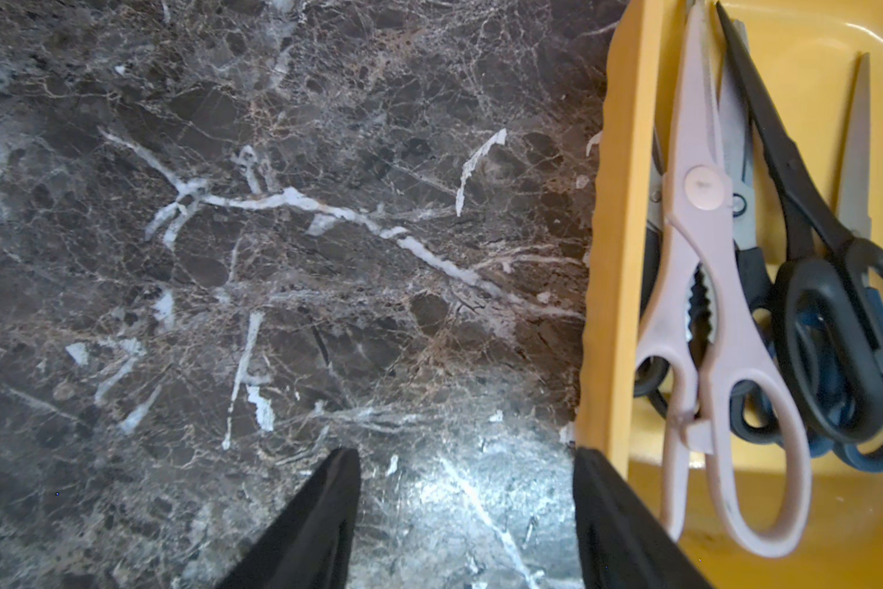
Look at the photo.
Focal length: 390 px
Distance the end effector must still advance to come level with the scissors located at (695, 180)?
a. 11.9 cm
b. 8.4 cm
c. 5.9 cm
b

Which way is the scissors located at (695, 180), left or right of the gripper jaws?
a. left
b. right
b

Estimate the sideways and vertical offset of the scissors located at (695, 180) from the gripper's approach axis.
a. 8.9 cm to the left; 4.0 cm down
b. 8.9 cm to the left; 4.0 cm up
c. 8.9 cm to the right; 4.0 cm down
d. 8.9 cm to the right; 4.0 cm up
d

